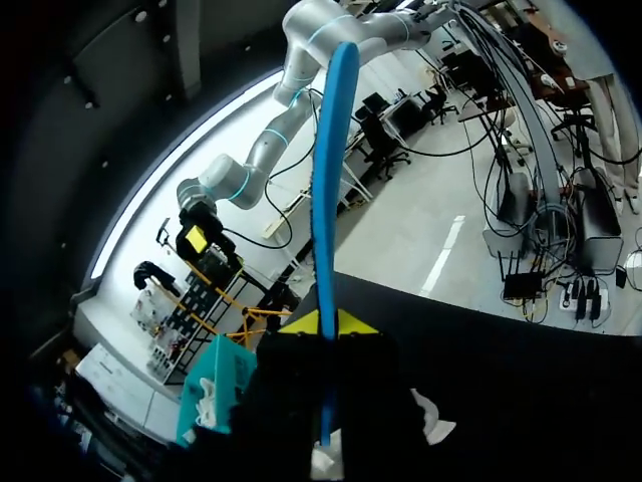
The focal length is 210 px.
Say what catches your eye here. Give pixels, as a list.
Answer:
- blue insole [331, 180]

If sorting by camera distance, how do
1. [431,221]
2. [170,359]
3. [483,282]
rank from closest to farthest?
1. [483,282]
2. [431,221]
3. [170,359]

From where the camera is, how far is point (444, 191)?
177.7 centimetres

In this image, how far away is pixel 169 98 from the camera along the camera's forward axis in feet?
6.14

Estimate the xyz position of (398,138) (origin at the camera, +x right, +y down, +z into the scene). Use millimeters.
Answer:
(1296, -1742, 3286)

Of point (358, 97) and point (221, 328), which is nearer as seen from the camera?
point (221, 328)

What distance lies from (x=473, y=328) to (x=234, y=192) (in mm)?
607

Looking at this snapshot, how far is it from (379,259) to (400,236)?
291mm

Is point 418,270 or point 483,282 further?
point 418,270

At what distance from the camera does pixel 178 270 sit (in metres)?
2.44

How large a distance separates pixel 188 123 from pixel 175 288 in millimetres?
2197

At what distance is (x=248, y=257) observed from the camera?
2925mm

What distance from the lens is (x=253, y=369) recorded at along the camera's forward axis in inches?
20.43

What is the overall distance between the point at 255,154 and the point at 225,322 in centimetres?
293.4

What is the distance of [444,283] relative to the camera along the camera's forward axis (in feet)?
3.72

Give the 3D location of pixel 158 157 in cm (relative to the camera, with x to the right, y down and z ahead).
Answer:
(-220.0, -105.5, 200.3)

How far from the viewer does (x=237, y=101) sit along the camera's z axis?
2.44 meters

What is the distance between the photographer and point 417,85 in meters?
3.22
